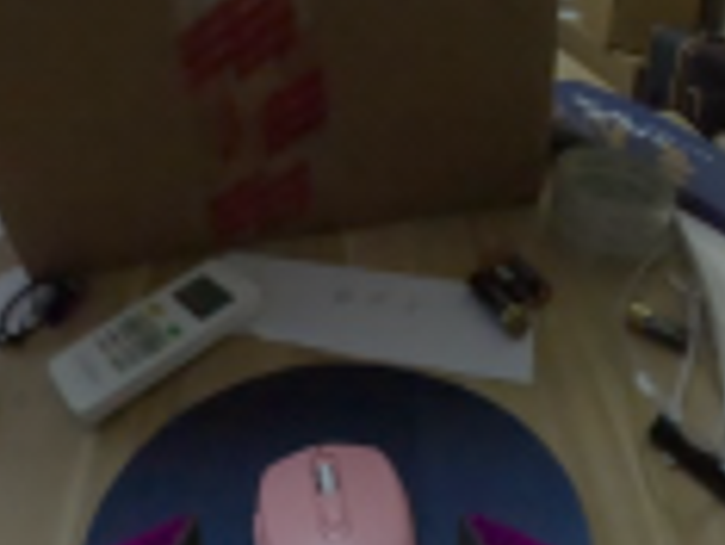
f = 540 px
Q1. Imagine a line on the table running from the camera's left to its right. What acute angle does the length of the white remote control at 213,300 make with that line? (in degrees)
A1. 47

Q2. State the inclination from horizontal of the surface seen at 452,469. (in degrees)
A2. 1

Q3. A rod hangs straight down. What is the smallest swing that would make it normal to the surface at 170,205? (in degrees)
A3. 87

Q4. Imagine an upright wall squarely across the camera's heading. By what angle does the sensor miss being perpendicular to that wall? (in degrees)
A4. 52

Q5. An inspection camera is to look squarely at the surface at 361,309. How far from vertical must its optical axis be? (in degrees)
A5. 1

